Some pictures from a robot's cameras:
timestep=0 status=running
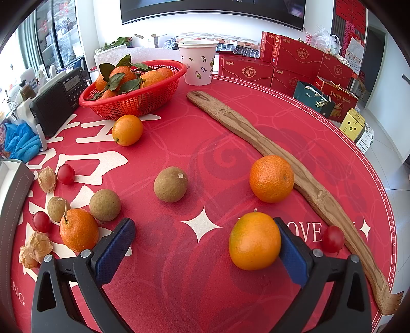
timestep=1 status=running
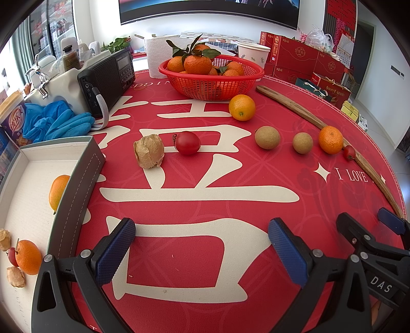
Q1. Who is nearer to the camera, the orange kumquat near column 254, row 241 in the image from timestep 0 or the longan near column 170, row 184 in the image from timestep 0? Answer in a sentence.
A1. The orange kumquat is closer.

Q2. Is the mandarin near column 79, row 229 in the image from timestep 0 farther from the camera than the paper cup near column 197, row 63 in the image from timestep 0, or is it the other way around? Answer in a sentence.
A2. That's the paper cup.

